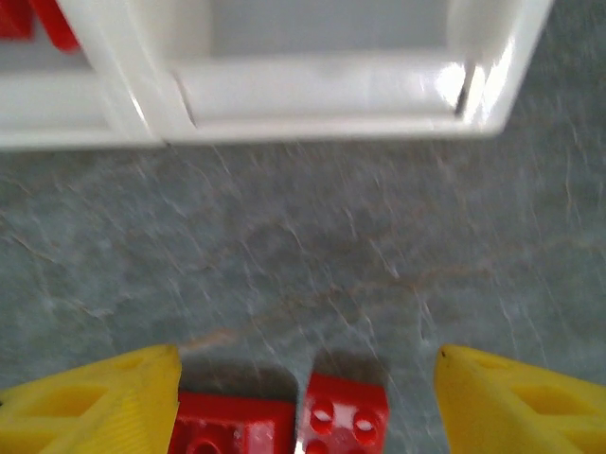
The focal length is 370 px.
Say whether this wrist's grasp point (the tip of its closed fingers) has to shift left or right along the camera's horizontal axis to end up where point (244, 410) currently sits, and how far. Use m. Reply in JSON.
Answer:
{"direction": "left", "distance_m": 0.024}

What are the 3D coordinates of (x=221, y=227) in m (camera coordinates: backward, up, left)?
(-0.163, -0.002, 0.038)

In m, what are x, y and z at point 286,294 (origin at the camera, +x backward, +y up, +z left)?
(-0.159, -0.030, 0.009)

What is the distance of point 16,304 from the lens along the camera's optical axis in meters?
0.174

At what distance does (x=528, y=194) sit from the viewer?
0.148 metres

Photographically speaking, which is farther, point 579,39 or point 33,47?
point 33,47

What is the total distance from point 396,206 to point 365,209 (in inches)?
0.51

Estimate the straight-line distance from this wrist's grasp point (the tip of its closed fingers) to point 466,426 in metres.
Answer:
0.038

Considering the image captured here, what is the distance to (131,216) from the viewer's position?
168 mm

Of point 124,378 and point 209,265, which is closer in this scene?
point 124,378

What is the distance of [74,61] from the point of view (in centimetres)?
17.0

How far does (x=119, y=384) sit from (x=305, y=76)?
0.096 metres

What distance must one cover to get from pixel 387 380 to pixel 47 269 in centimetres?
16.3

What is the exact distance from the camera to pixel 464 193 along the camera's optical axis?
15.1cm

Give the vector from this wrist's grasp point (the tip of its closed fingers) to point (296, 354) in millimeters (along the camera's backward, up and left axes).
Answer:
(-64, -20, 5)

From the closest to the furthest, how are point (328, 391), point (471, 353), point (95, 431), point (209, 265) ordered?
point (95, 431)
point (471, 353)
point (328, 391)
point (209, 265)

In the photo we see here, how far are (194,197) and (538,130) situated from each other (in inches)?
5.78

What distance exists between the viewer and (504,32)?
0.327ft

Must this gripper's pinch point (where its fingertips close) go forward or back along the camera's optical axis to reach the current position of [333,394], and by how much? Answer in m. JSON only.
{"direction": "forward", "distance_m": 0.045}

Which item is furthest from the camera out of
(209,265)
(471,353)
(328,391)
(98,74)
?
(209,265)

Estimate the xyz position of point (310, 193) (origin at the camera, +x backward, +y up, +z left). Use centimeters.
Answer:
(-15.9, 1.3, -0.1)

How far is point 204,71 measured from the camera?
4.57 inches

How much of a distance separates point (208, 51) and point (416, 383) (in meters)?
0.164

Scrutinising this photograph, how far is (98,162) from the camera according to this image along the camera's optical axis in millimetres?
170

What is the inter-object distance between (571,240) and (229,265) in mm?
140

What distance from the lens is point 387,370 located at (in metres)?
0.153

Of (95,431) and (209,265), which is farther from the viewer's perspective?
(209,265)
